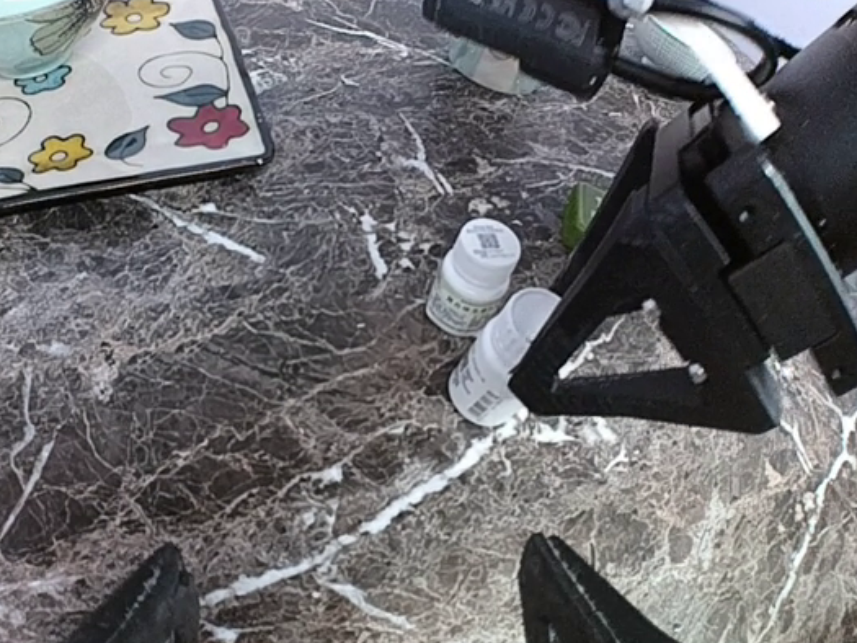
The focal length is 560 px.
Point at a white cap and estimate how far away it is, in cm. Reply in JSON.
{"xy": [484, 257], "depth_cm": 21.0}
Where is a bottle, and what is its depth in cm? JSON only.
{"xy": [469, 289], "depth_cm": 22.0}
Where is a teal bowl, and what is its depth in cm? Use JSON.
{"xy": [15, 2], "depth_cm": 28.3}
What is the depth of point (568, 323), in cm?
13.7
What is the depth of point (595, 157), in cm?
35.4
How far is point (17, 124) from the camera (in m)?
0.265
